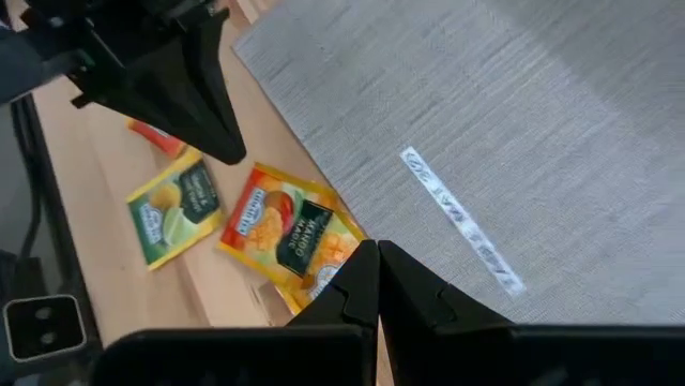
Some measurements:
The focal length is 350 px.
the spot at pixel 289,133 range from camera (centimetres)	24.2
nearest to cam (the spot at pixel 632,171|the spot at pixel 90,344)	spot at pixel 632,171
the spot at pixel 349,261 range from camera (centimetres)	8.8
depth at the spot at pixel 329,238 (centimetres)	21.0
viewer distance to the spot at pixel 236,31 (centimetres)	27.4
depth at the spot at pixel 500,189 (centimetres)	19.1
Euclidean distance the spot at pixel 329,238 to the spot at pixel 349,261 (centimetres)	12.3
